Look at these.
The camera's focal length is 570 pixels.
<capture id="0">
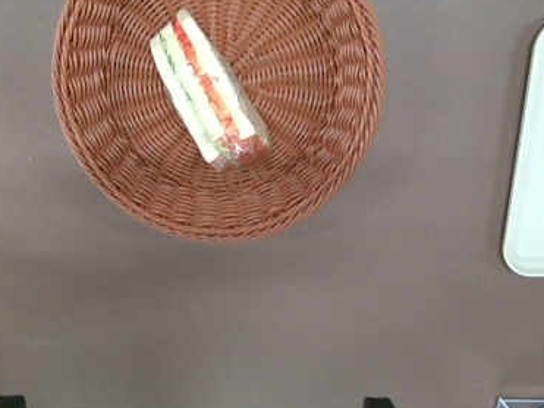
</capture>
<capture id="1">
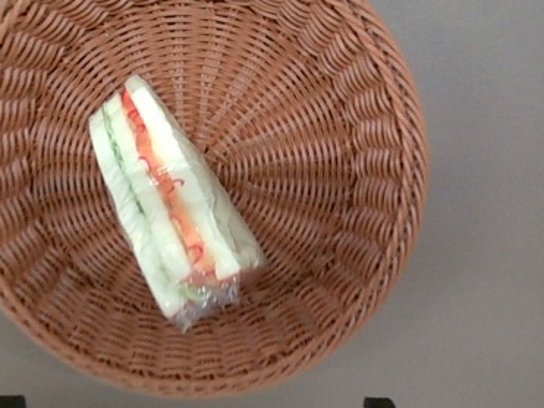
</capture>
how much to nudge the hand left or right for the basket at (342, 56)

right: 7.4 cm

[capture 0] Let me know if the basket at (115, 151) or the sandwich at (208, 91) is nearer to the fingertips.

the sandwich

